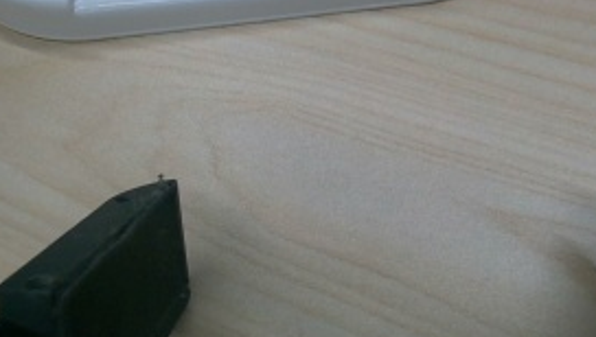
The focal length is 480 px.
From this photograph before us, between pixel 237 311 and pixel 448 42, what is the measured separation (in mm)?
87

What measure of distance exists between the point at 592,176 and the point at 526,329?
0.132 ft

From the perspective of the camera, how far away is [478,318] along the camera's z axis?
0.091 metres

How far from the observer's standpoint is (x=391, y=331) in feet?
0.304

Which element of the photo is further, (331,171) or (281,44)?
(281,44)

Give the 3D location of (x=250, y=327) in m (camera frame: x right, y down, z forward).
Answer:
(-0.009, 0.032, 0.096)

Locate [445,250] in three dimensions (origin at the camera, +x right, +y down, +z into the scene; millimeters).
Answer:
(32, 18, 99)

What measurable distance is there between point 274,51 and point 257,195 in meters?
0.043

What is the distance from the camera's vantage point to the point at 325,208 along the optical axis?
0.107 metres

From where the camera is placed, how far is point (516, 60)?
121 millimetres

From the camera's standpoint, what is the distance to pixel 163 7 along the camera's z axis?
0.428 ft

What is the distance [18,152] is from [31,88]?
0.019 metres

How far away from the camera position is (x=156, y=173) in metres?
0.116

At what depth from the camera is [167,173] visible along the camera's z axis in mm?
115

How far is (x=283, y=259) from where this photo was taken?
10.2 cm

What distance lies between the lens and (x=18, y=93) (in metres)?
0.132

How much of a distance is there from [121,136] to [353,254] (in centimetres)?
6.4

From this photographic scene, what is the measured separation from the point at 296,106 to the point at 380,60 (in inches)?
1.02

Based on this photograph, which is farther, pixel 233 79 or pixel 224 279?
pixel 233 79

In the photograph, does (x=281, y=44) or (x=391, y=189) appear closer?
(x=391, y=189)

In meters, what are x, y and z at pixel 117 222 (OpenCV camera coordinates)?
(-0.025, 0.008, 0.071)
